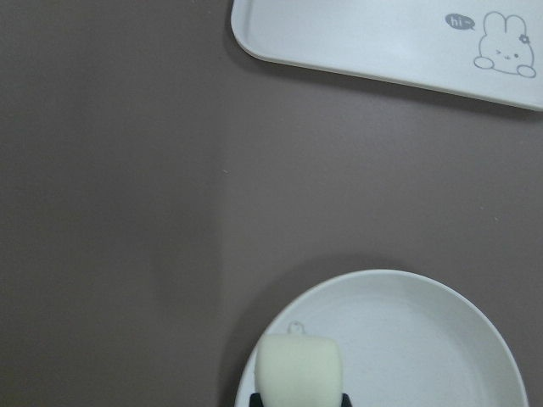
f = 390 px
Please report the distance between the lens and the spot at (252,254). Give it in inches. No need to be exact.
Looks like 12 in.
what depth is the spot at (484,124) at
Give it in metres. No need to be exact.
The camera is 0.34 m from the spot at (484,124).
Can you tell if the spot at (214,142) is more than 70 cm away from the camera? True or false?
False
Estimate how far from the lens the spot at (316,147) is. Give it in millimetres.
It's 321 mm away.
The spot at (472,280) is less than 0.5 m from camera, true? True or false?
True
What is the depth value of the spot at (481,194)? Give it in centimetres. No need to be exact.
The camera is 33 cm from the spot at (481,194).
